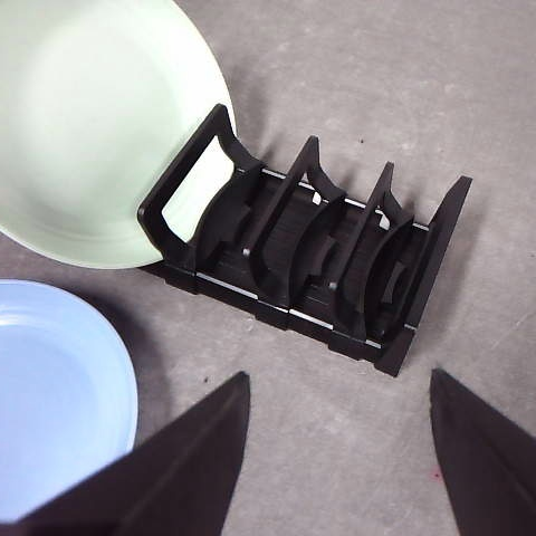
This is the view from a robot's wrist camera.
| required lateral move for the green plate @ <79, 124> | Left. |
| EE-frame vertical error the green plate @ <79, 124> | Up 0.04 m. |
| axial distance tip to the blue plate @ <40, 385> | 0.16 m. |
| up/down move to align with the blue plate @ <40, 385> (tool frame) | Down 0.11 m. |
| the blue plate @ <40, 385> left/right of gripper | Left. |
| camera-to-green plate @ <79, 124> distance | 0.33 m. |
